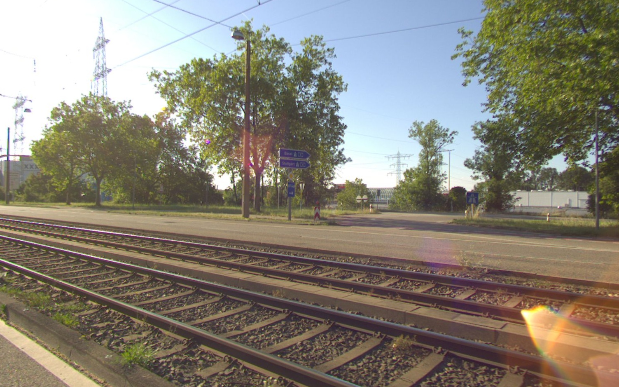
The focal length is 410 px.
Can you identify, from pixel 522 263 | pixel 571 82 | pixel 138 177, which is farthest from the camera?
pixel 138 177

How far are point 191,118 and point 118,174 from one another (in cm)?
2117

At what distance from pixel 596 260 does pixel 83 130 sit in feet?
168

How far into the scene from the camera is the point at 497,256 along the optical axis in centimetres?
1073

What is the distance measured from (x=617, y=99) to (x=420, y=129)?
4790 centimetres

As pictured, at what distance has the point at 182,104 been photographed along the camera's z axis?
35073 millimetres

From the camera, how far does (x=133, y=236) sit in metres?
15.1

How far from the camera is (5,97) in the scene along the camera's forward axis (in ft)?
56.4

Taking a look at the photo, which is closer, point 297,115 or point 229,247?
point 229,247

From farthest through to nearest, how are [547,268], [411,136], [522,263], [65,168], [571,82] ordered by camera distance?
1. [411,136]
2. [65,168]
3. [571,82]
4. [522,263]
5. [547,268]

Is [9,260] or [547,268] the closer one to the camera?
[547,268]

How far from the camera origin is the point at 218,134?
3567 centimetres

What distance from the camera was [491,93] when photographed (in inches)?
1039

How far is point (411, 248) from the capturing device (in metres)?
12.1

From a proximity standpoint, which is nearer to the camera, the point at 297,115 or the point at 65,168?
the point at 297,115

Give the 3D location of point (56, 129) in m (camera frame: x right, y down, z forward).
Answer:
(-29.04, -7.12, 45.87)

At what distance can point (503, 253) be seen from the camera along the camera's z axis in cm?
1145

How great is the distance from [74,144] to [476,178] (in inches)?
2237

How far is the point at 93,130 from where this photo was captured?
4631 cm

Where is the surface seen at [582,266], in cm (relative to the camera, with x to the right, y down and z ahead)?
(588, 151, 915)

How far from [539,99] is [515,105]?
3.77 m

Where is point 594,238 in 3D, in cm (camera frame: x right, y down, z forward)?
(1198, 183, 1787)

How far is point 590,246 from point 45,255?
54.5 feet
